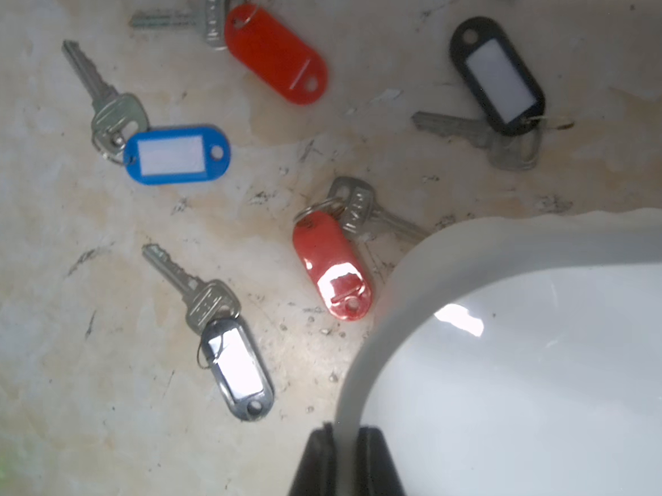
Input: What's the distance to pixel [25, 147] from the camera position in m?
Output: The depth is 0.186 m.
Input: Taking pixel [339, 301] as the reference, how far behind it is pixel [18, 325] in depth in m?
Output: Pixel [18, 325] is farther by 0.031 m.
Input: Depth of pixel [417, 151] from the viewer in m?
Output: That's 0.158 m.
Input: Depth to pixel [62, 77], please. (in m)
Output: The camera is 0.179 m from pixel [62, 77].
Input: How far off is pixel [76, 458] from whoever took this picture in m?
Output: Around 0.205 m.
